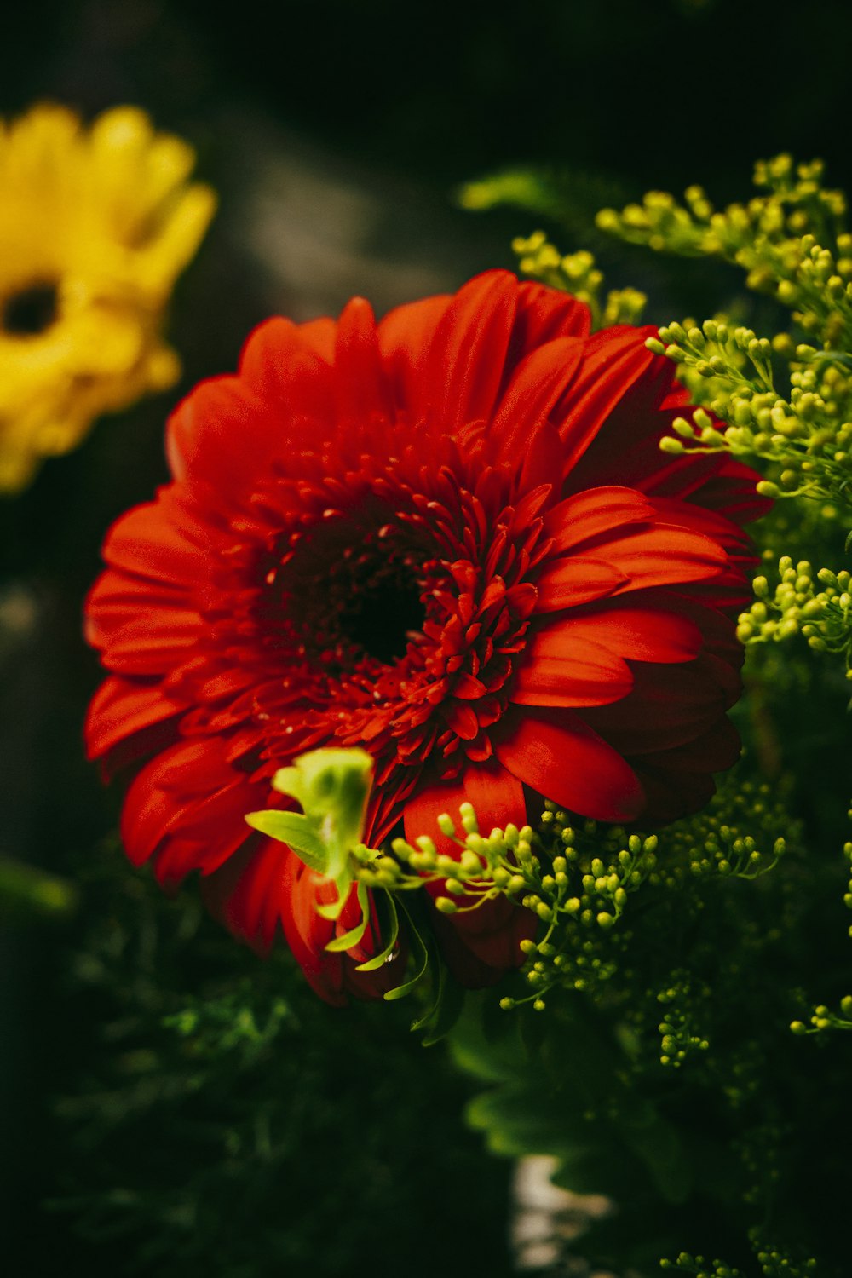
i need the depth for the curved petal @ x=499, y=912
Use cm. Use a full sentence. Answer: Seen from the camera, the curved petal @ x=499, y=912 lies at a depth of 21.5cm.
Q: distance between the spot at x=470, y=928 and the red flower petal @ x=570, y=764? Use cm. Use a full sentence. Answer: Between the spot at x=470, y=928 and the red flower petal @ x=570, y=764, the distance is 2.6cm.
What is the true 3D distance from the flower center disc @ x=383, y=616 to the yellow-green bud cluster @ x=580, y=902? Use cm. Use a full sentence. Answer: As the crow flies, the flower center disc @ x=383, y=616 to the yellow-green bud cluster @ x=580, y=902 is 7.7cm.
